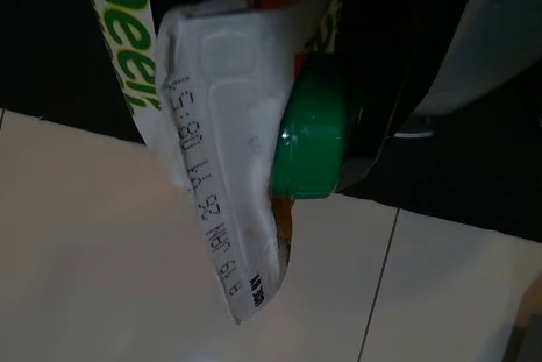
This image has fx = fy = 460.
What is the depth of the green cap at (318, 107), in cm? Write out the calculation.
Real size ≈ 2.3 cm
Opposite edges: (301, 198), (329, 55)
Apparent size = √((329 - 301)² + (198 - 55)²) = 146 px
Distance from the camera = focal length · real size / apparent size = 460 · 2.3 / 146 = 7.2 cm
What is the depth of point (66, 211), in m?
0.653
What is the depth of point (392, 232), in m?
0.656
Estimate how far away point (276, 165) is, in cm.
7.4
